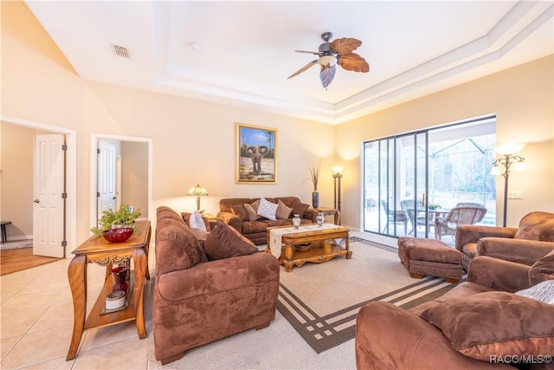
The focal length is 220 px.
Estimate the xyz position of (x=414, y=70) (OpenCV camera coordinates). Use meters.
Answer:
(2.49, -2.08, 4.05)

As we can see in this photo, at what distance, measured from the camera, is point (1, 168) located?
4.63m

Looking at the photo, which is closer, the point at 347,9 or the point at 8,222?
the point at 347,9

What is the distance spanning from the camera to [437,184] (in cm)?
470

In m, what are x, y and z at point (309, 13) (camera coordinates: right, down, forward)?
(0.39, -2.08, 2.71)

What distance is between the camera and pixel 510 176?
136 inches

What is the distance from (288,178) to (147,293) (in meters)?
4.11

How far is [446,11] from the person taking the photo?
8.80 ft

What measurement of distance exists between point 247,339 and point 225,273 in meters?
0.62

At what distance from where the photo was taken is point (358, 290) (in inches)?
104

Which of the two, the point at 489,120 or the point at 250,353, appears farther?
the point at 489,120

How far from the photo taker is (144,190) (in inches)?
280

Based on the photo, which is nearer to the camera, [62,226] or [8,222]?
[62,226]

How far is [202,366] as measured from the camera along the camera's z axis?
1.57 m

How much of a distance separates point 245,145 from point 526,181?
4961 millimetres

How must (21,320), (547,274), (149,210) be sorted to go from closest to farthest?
(547,274) < (21,320) < (149,210)

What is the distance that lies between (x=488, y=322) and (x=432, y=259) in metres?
2.52

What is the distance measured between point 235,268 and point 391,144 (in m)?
4.99

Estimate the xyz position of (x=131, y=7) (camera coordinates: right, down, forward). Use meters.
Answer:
(-1.48, -1.80, 2.27)

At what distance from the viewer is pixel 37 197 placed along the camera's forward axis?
12.5 ft

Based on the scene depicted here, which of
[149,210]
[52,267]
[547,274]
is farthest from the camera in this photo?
[149,210]

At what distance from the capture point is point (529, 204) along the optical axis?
326 cm

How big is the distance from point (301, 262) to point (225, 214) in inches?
76.2
